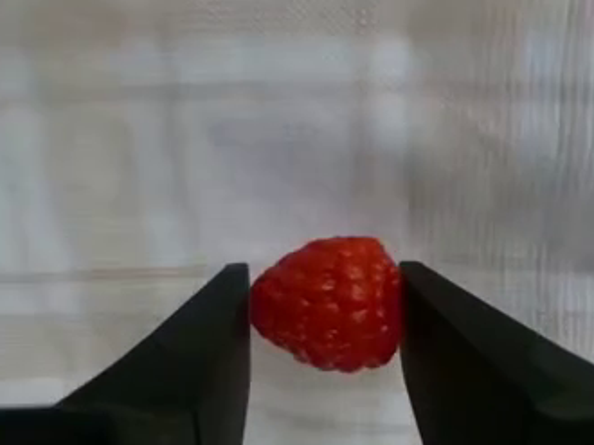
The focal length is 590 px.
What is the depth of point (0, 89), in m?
0.120
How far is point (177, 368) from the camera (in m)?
0.067
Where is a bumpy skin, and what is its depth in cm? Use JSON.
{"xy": [326, 296], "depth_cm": 9.7}
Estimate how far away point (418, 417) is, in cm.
9.1
